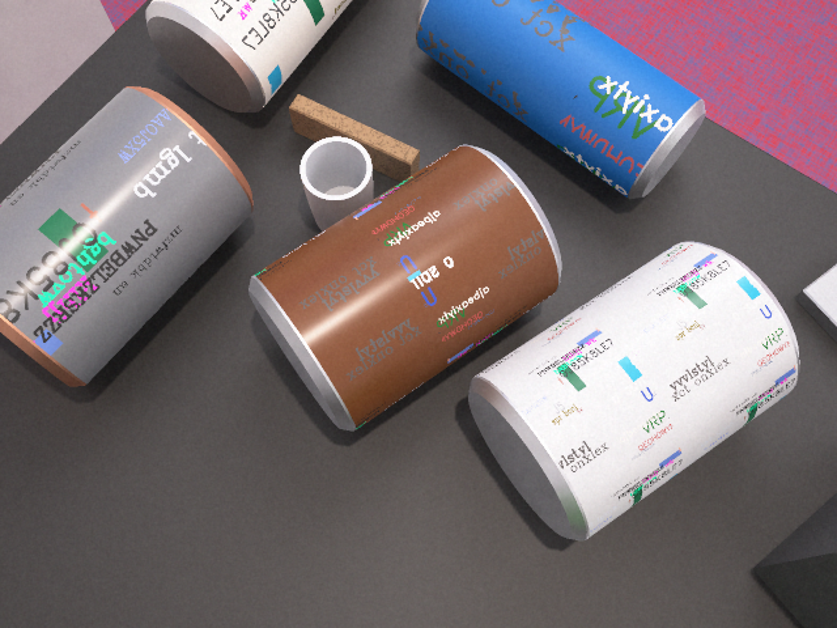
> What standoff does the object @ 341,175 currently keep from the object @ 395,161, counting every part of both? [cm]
1.1 cm
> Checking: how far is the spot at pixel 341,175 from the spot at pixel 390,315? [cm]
11.0 cm
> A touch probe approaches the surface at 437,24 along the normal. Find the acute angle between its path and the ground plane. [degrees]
31 degrees
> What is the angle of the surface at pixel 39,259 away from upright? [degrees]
75 degrees
